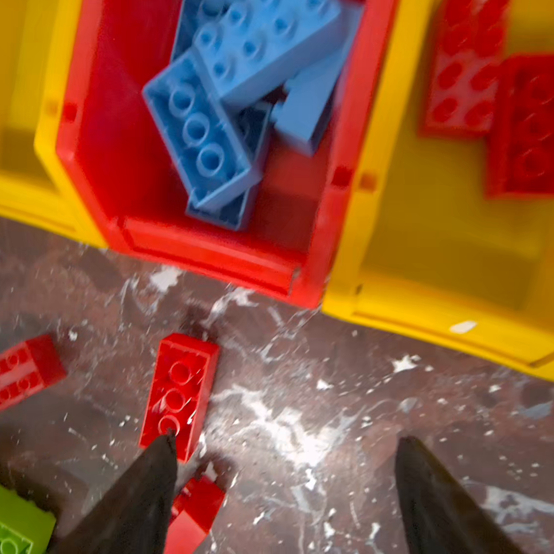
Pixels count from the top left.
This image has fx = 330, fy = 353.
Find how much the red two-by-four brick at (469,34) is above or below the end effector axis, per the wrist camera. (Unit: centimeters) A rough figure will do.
11 centimetres up.
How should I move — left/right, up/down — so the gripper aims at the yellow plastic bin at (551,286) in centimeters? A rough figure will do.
You'd go 14 centimetres right and 0 centimetres up.
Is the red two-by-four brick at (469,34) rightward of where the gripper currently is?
Yep.
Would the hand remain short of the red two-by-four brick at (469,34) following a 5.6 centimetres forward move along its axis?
Yep.
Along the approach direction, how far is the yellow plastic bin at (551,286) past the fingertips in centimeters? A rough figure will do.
Approx. 8 centimetres.
